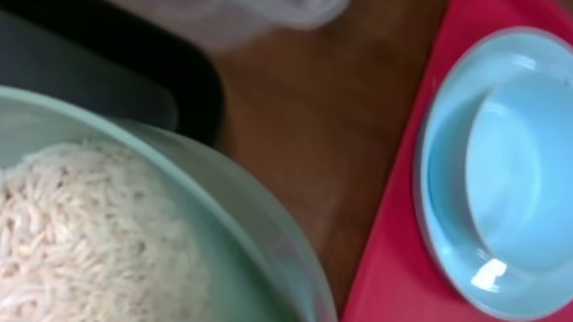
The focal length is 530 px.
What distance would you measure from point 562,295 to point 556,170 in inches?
3.29

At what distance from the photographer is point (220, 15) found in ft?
0.87

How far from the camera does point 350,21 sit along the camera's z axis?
296 millimetres

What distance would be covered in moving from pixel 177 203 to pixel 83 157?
0.02 m

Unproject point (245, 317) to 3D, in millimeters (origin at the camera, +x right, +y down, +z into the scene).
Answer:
(-9, 34, 113)

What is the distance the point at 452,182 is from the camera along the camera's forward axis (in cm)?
27.8

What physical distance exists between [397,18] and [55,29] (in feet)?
0.59

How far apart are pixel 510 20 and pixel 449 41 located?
5.8 cm

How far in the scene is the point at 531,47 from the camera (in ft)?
1.07

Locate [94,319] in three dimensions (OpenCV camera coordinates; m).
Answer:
(-0.040, 0.034, 0.113)

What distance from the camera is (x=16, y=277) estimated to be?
0.11 m

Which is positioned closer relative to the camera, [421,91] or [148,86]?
[148,86]

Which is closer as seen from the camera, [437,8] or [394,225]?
[394,225]

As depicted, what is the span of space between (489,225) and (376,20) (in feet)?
0.48

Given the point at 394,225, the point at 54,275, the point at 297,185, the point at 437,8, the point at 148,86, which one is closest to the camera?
the point at 54,275

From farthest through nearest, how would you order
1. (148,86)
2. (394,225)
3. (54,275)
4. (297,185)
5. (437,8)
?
(437,8)
(394,225)
(297,185)
(148,86)
(54,275)

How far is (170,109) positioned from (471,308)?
22.0 centimetres

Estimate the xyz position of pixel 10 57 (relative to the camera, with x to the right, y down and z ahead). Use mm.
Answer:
(-109, -41, 225)

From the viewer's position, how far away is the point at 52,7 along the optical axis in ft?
0.71

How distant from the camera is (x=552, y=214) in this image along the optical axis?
1.087ft

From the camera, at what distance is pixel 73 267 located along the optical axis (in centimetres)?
11.3

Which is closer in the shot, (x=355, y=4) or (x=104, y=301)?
(x=104, y=301)

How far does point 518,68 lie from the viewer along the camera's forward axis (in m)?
0.33
